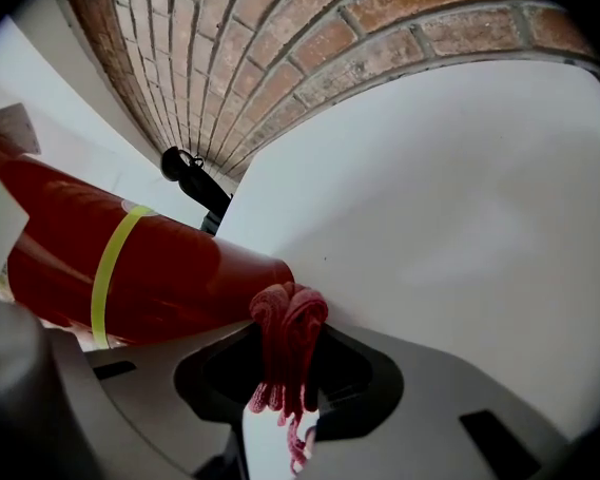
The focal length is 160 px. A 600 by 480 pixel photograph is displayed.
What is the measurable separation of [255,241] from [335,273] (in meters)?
0.17

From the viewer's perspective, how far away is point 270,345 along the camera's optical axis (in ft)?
0.26

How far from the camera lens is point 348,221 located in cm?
14.0

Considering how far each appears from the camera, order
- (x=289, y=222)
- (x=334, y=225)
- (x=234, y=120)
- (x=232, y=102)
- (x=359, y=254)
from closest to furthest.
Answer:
(x=359, y=254) → (x=334, y=225) → (x=289, y=222) → (x=232, y=102) → (x=234, y=120)

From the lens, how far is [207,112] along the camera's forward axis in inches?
15.60

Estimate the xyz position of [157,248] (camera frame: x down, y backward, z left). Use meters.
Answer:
(0.005, -0.081, 0.091)

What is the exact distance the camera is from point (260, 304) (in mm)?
90

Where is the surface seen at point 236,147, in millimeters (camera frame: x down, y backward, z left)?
(-394, -590, 263)

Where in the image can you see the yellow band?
(110,269)

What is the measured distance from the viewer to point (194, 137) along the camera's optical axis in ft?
2.06

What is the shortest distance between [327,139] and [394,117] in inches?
4.14

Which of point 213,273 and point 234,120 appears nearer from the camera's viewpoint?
point 213,273

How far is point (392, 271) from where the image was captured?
9.8cm

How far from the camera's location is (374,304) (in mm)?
99

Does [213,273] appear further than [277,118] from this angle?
No

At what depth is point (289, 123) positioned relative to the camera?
355mm

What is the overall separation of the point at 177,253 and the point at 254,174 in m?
0.42

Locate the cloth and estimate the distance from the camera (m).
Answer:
(287, 328), 0.081 m

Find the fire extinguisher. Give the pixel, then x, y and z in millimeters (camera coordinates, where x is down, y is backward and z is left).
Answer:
(157, 273), at (20, -75, 86)
